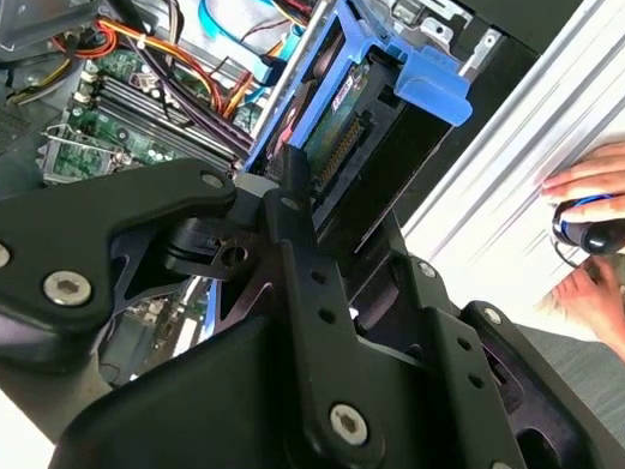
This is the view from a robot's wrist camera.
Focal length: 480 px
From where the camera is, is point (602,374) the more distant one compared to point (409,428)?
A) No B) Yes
B) Yes
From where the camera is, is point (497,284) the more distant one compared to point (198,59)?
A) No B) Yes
B) Yes
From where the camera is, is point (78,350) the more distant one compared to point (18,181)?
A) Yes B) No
B) No
